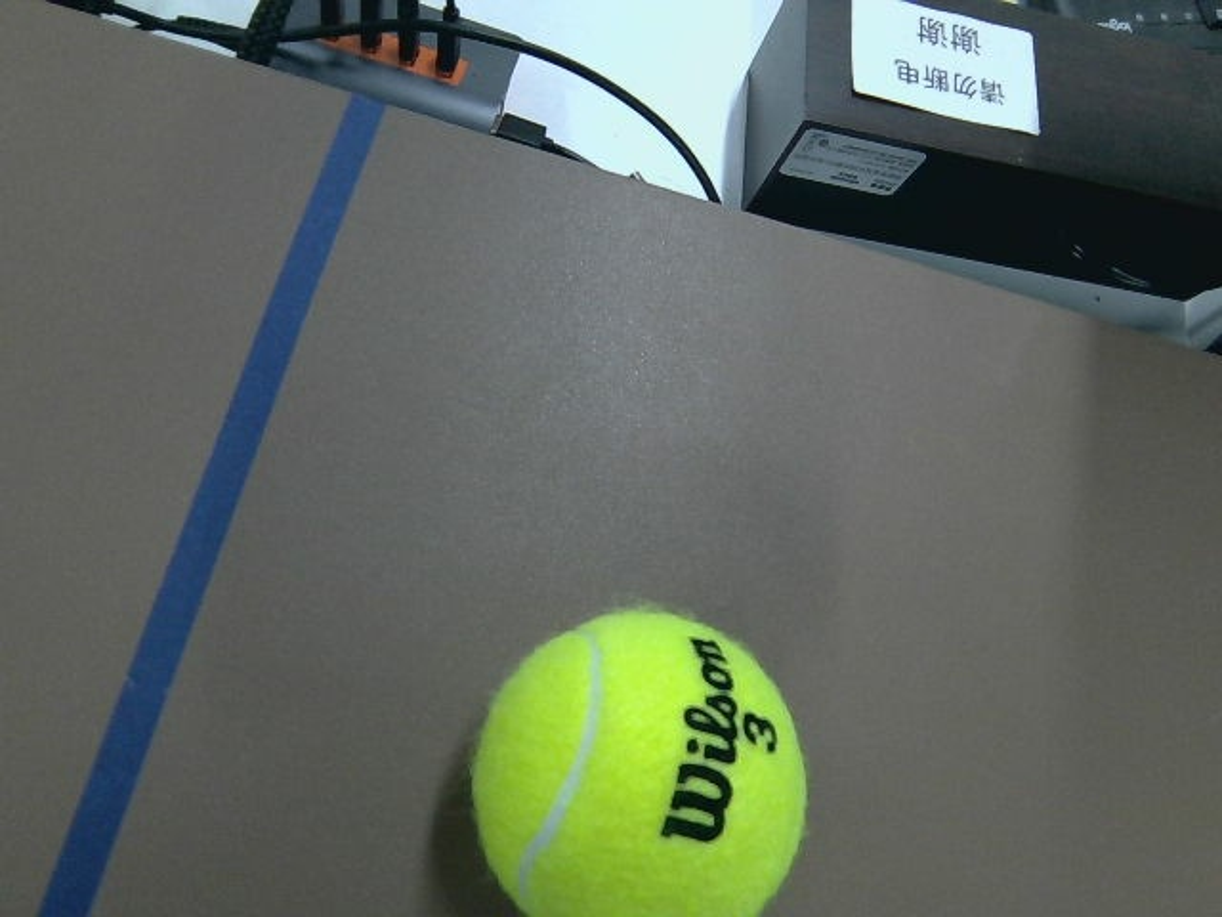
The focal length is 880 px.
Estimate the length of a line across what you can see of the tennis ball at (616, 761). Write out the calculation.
True size ≈ 6.7 cm
Edge pixels: (474, 761), (802, 761)
Size in pixels = 802 - 474 = 328 px
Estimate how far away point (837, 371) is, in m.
0.261
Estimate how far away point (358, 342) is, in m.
0.234
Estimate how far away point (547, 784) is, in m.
0.164
